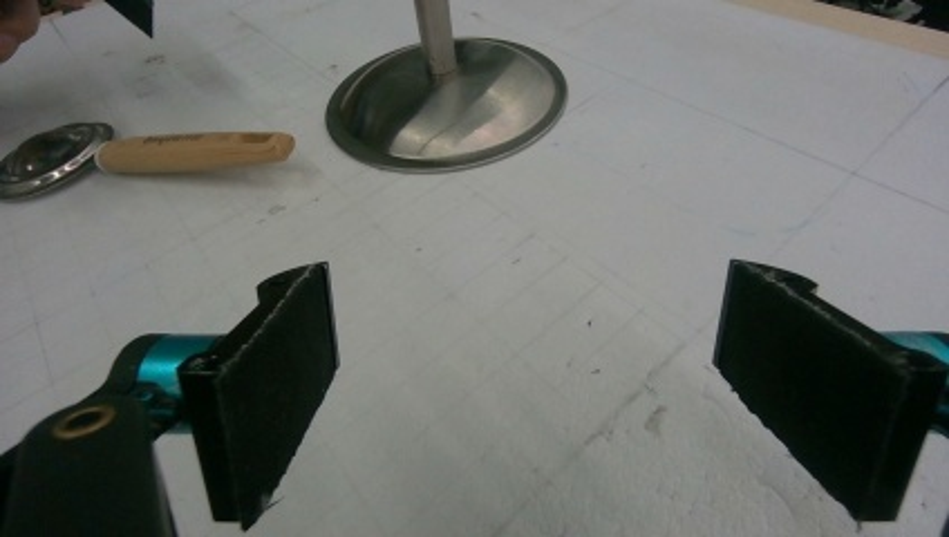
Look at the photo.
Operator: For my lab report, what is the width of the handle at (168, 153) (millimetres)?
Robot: Maybe 18 mm.
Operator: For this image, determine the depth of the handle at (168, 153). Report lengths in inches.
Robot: Roughly 10.1 in.
